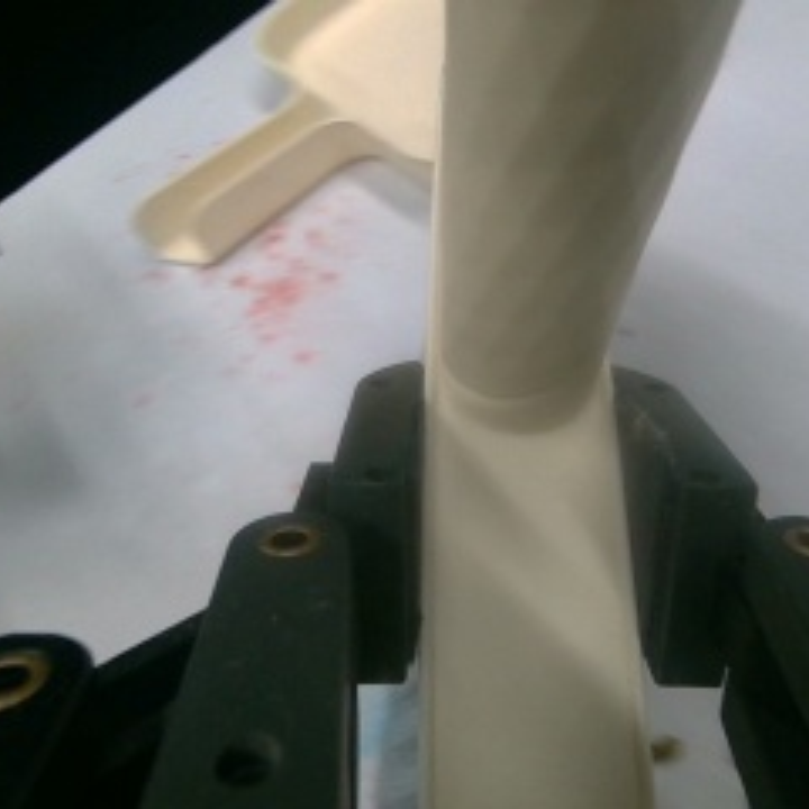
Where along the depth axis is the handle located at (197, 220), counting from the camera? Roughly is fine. It's roughly 25 centimeters from the lens.
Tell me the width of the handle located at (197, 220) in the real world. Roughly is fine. 3 centimeters, roughly.
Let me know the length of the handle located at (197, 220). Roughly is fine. About 8 centimeters, I think.
